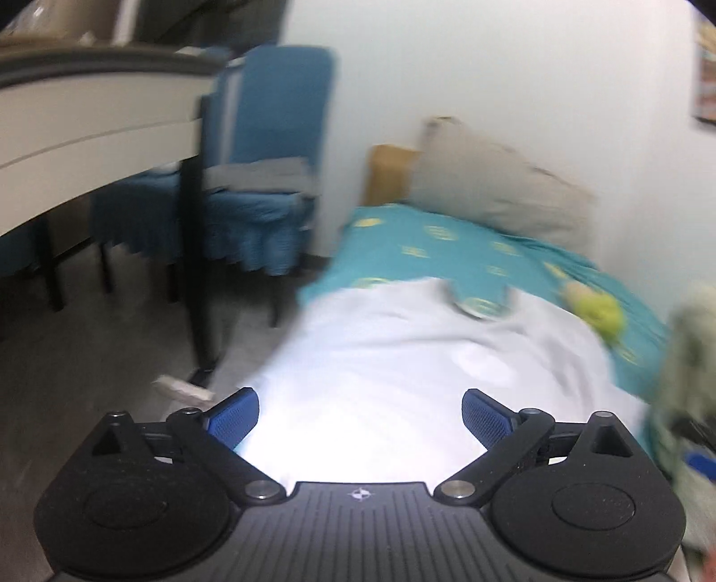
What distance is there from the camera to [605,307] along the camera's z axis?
0.571 meters

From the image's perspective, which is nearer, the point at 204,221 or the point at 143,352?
the point at 204,221

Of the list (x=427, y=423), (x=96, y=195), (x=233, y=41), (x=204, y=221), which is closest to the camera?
(x=427, y=423)

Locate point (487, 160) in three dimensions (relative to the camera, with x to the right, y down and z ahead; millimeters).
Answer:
(404, -491, 943)

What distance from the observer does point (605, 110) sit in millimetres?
875

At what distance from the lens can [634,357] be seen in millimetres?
560

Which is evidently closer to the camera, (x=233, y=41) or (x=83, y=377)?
(x=83, y=377)

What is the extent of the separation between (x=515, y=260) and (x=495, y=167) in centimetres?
34.7

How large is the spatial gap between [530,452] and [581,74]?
1.456 meters

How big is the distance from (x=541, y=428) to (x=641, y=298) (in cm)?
135.1

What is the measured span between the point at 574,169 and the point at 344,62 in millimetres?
969

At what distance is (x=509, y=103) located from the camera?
0.956 meters

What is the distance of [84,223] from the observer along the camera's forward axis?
1174 millimetres

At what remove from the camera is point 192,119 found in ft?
1.535

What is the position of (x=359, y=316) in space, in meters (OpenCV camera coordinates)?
(-0.003, 0.006, 0.459)

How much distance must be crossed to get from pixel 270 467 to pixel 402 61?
1.249 meters

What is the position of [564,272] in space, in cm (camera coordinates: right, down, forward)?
(60.9, -12.0, 86.4)

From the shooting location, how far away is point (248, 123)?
1040 millimetres

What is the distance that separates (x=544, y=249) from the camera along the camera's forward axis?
94.2 cm

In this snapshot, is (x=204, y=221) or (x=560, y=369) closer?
(x=560, y=369)

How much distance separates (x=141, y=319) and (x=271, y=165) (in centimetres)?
69.0

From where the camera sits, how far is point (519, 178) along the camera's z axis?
3.084 ft

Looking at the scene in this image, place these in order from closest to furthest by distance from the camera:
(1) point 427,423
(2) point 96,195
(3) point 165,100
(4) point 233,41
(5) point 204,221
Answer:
(1) point 427,423 → (3) point 165,100 → (5) point 204,221 → (2) point 96,195 → (4) point 233,41
